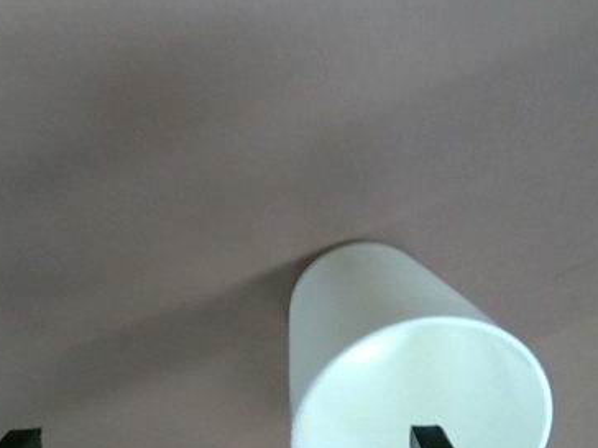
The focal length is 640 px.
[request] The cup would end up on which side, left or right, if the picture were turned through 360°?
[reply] right
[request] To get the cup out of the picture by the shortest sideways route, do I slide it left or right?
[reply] right
